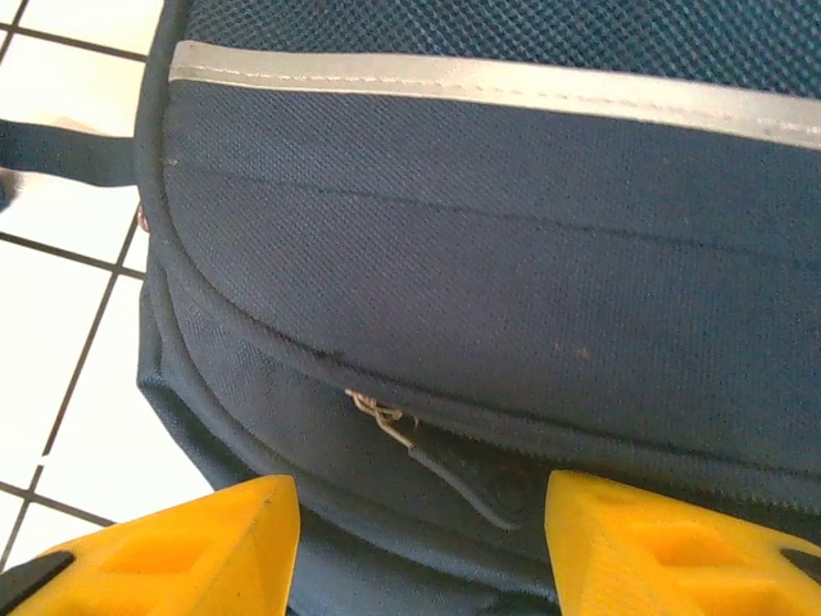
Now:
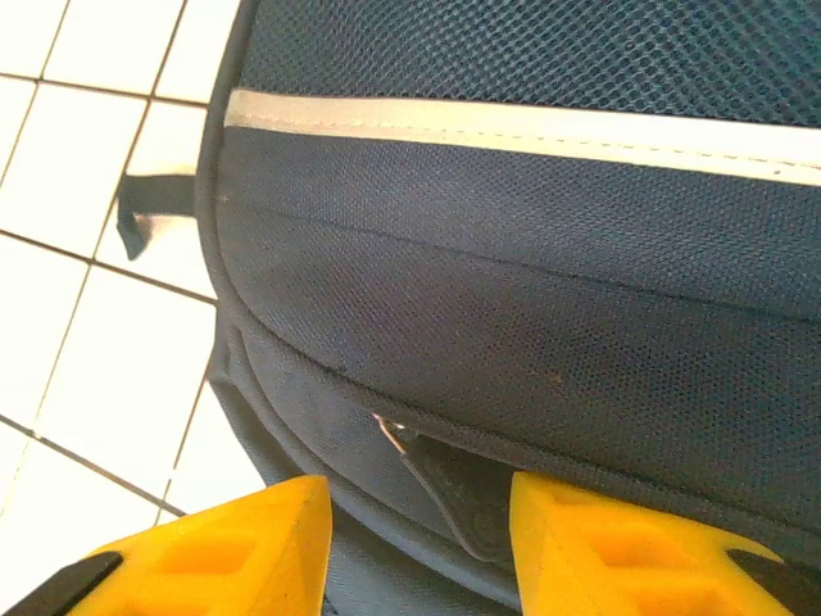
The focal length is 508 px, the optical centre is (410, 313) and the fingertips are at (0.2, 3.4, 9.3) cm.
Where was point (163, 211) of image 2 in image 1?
[38, 166]
